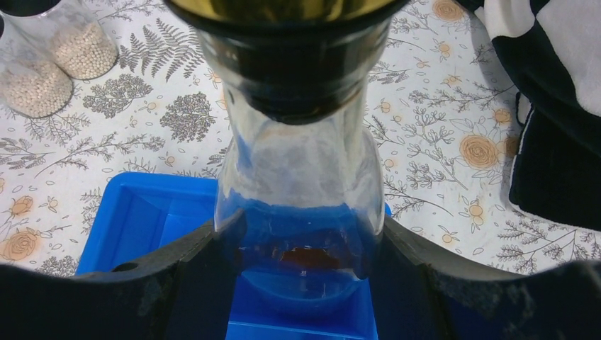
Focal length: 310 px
depth of pixel (66,217): 290 millimeters
3D distance between pixel (110,154) and pixel (453,262): 338 millimeters
pixel (550,44) range from camera: 280 millimeters
depth order pixel (217,295) vs pixel (177,158) - farther: Pixel (177,158)
measured distance pixel (177,158) to pixel (66,217): 115 millimeters
pixel (453,262) depth estimate: 78 millimeters
direct distance pixel (550,44)–pixel (410,218): 206 millimeters
